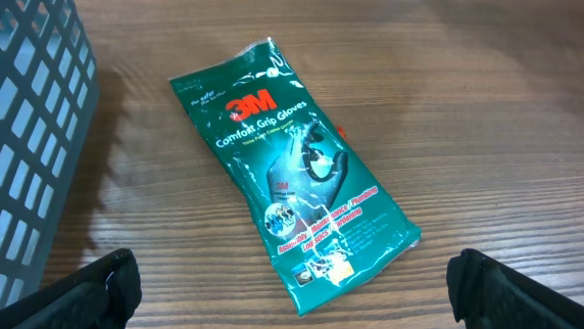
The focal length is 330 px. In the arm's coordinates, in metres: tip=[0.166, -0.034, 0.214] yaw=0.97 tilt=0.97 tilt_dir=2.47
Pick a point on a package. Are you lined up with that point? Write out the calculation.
Package: at (335, 229)
Where the gripper would land if lowered vertically: (266, 312)
Error right in the picture ~ 0.060 m
Error up in the picture ~ 0.071 m
Picture right, in the arm's axes = (cos(yaw), sin(yaw)) = (cos(0.97), sin(0.97)) = (0.565, 0.825)
Picture up, in the arm's axes = (-sin(yaw), cos(yaw)) = (-0.825, 0.565)
Move = error right * picture right + error up * picture up = 0.060 * (0.565, 0.825) + 0.071 * (-0.825, 0.565) = (-0.025, 0.090) m
Target = tip + move = (0.166, -0.034) + (-0.025, 0.090) = (0.141, 0.056) m
Length of the move = sqrt((-0.025)**2 + 0.090**2) = 0.093 m
Lined up (within 0.02 m)? 0.093 >= 0.02, so no
